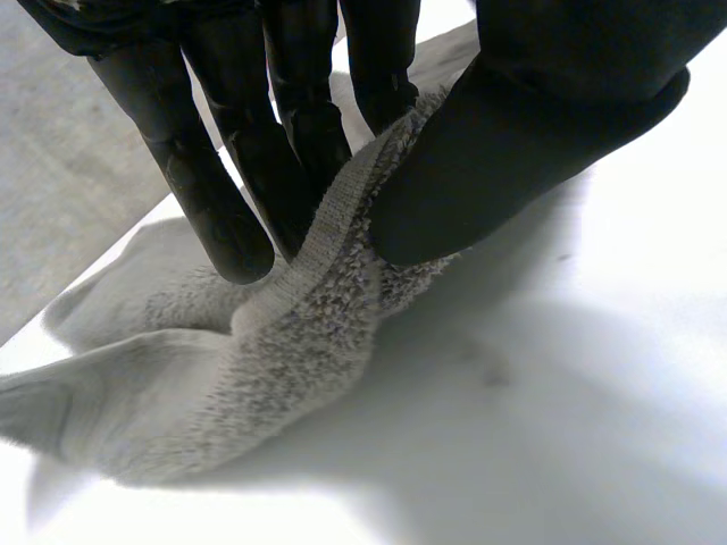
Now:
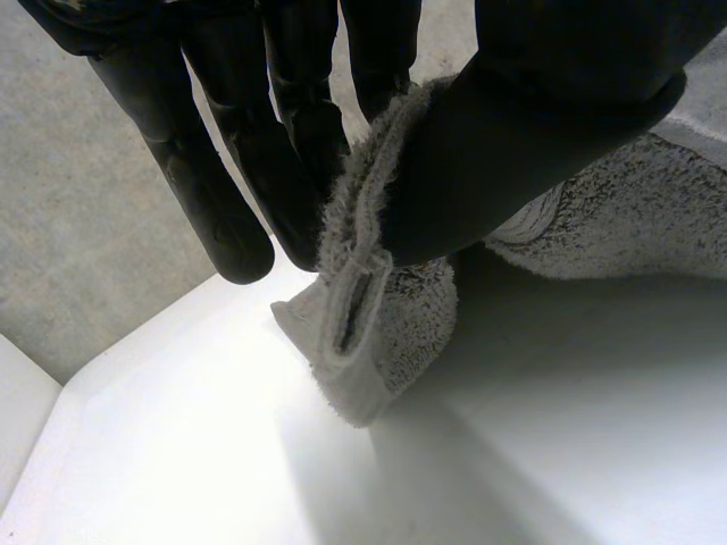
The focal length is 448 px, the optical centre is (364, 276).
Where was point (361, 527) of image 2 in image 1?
out of view
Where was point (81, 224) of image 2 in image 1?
out of view
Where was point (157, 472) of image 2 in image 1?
out of view
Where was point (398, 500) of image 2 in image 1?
out of view
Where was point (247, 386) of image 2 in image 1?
out of view
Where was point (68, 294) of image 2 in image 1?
out of view
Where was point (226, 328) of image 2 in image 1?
out of view
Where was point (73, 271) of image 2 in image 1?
out of view
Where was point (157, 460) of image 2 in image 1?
out of view
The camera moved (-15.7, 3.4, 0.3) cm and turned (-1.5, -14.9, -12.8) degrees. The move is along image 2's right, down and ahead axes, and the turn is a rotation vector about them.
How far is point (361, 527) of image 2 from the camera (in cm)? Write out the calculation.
In image 1: out of view, so can't triangulate
Estimated depth ~ 20.1 cm
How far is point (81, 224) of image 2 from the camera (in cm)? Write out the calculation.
In image 1: out of view, so can't triangulate
Estimated depth ~ 61.0 cm
